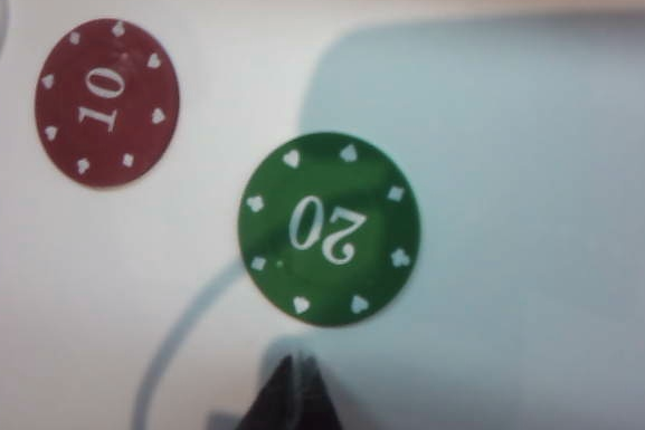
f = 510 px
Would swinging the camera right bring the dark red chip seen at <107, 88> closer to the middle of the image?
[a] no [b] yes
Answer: [a]
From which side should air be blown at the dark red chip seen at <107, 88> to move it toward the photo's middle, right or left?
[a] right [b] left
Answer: [b]
